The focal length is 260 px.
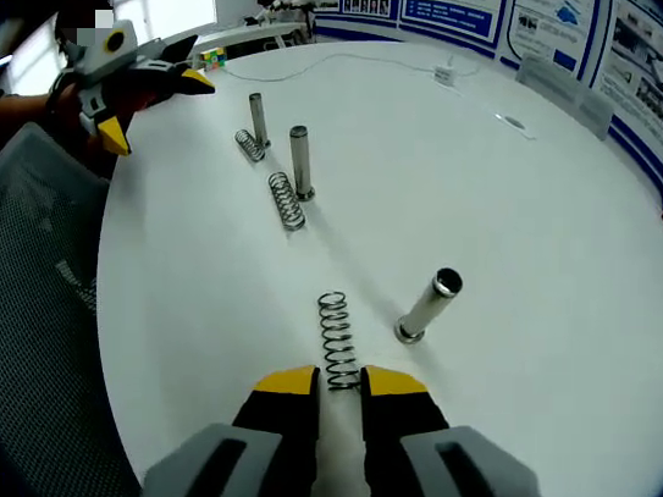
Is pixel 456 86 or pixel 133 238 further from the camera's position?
pixel 456 86

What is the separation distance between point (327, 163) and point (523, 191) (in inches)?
8.00

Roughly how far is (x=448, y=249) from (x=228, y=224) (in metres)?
0.16

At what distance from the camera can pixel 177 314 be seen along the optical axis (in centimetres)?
13.8

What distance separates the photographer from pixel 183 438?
9.3 cm

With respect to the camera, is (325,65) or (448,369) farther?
(325,65)

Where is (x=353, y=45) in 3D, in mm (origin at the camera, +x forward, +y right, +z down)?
(630, 62, -644)

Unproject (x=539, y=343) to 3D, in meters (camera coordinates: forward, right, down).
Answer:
(0.120, 0.136, 0.064)

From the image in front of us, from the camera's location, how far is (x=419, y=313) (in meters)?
0.10

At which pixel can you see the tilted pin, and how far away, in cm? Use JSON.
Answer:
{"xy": [424, 305], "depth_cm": 9.8}

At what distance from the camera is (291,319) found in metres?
0.14

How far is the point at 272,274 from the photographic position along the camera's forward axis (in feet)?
0.51

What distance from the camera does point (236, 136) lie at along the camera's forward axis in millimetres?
239

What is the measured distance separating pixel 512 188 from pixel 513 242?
0.257 ft

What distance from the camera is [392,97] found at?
329mm

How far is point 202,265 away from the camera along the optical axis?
0.16 m

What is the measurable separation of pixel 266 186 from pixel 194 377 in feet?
0.50

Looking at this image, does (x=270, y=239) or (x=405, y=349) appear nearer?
(x=405, y=349)
